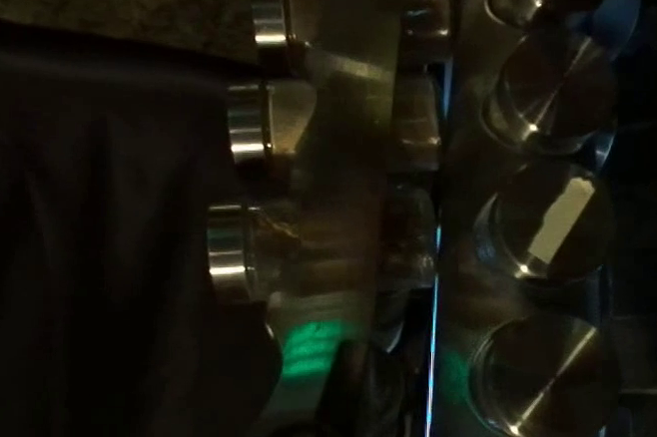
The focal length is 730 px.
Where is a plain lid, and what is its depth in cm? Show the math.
Position in the image: (549, 380)
Edge pixels: (470, 379), (616, 379)
Span in pixels = 616 - 470 = 146 px
Actual span ≈ 4.9 cm
Distance = focal length × actual span / span in pixels = 730 × 4.9 / 146 = 24.5 cm
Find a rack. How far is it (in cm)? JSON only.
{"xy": [465, 312], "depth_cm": 27.6}
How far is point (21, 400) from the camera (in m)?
0.574
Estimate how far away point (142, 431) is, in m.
0.526
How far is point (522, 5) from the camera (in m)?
0.297
